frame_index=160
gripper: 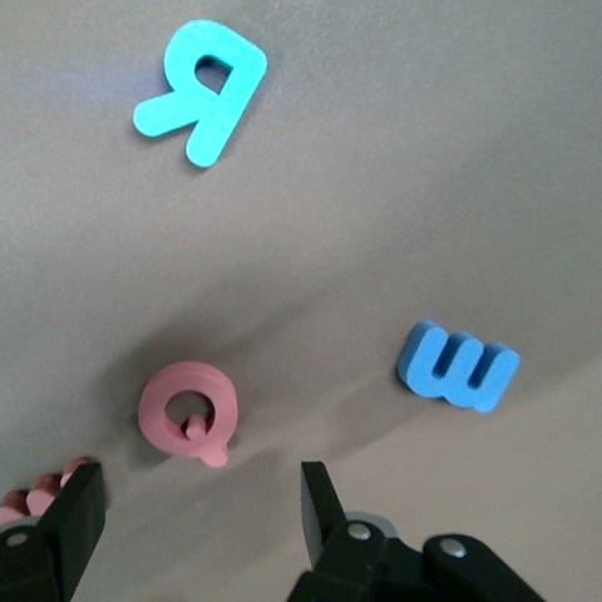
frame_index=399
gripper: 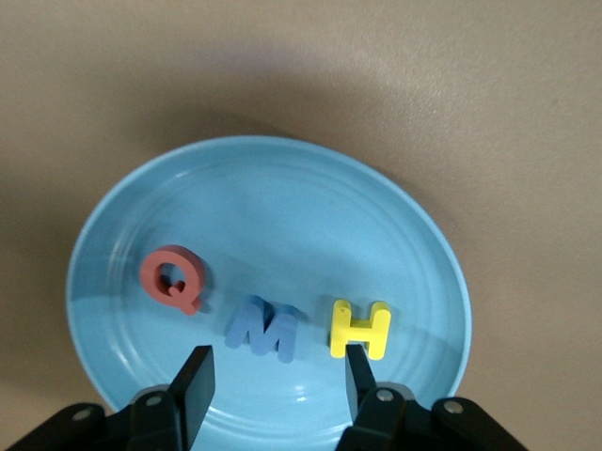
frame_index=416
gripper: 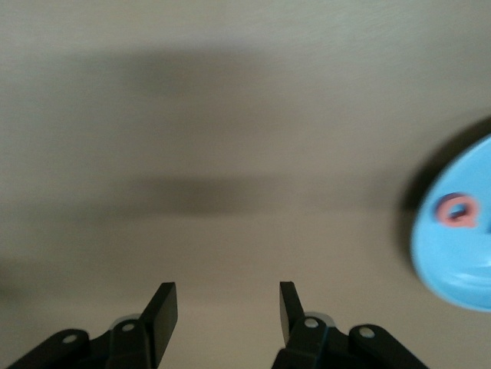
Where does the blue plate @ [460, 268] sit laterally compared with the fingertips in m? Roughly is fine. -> Something like 0.22 metres right.
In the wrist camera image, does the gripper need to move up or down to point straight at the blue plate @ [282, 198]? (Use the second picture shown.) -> The answer is up.
